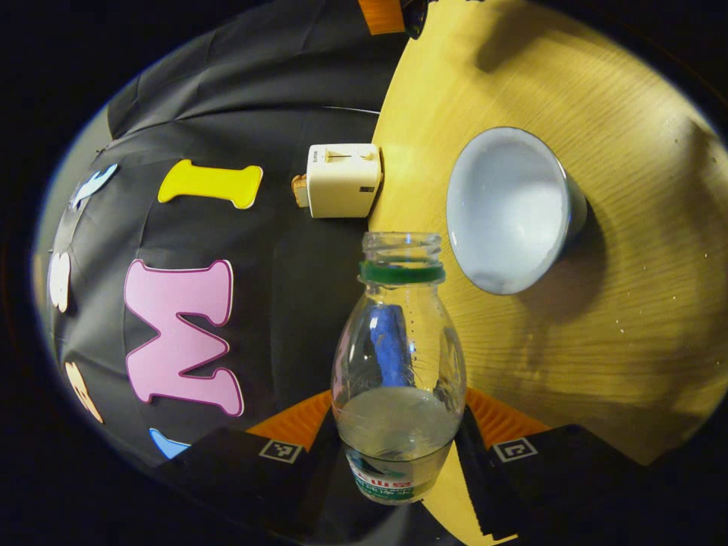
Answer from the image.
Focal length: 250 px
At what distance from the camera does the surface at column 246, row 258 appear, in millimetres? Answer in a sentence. Its depth is about 489 millimetres.
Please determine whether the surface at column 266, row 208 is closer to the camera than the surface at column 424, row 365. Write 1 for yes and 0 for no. 0
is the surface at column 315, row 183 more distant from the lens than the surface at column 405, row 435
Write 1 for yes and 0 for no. 1
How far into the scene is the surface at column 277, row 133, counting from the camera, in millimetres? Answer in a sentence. The surface at column 277, row 133 sits about 469 millimetres away.
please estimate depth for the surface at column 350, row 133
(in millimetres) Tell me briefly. Estimated at 508 millimetres.
